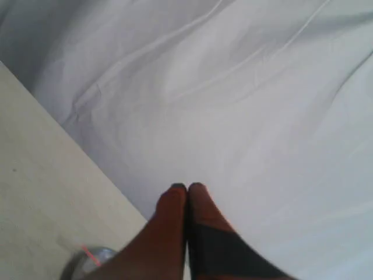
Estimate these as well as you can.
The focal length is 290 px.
How far off is the plate seen at (99,254) from the fingertips in each gripper direction? Give it in centimetres. Answer in a sentence.
Go 15.0 cm to the left, 30.7 cm down and 28.7 cm forward.

